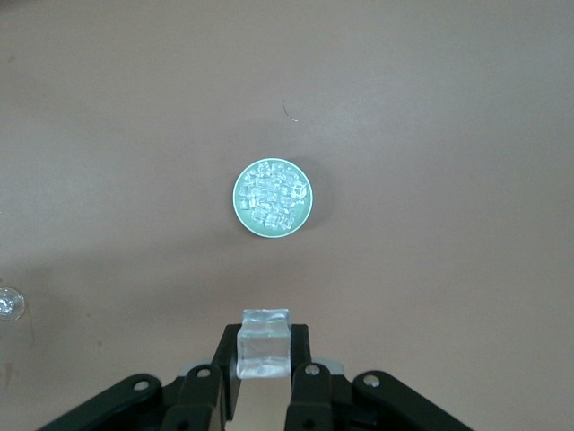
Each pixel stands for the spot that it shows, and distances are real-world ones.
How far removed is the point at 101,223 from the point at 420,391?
0.704 m

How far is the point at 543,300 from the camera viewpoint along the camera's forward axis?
654 millimetres

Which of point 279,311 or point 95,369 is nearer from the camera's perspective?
point 279,311

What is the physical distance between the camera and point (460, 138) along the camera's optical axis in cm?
61.5

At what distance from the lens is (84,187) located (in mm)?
644

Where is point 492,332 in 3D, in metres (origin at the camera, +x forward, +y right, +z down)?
(0.666, 0.395, 0.224)

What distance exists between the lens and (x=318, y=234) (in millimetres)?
646

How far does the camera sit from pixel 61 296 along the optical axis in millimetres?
676

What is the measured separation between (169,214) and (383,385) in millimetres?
601

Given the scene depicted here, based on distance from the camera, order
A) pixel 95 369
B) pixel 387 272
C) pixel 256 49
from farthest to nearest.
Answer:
pixel 95 369 > pixel 387 272 > pixel 256 49

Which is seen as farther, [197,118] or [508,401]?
[508,401]

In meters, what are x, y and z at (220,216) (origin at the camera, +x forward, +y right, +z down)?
(0.646, -0.128, 0.000)

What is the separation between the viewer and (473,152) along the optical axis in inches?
24.34

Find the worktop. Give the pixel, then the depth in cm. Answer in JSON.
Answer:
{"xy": [447, 135], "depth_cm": 61.5}

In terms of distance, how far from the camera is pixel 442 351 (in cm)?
67.4

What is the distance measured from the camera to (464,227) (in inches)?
25.12

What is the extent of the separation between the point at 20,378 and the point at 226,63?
750 millimetres

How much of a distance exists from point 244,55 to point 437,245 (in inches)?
19.27
